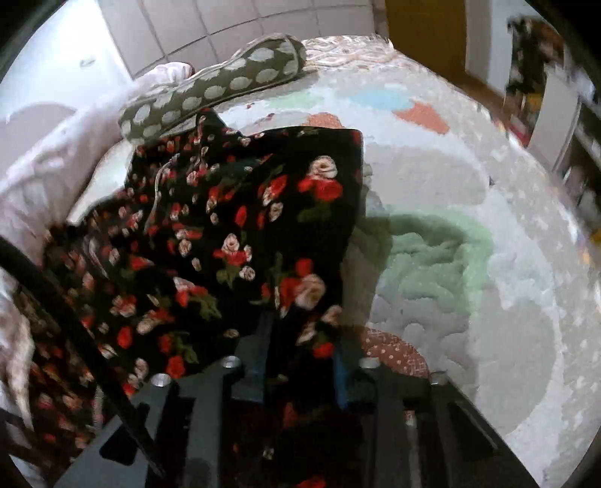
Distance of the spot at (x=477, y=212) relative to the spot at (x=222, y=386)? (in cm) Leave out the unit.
20.0

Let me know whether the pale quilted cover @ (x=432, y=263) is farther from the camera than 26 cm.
No.

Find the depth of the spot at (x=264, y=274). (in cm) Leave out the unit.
12.8

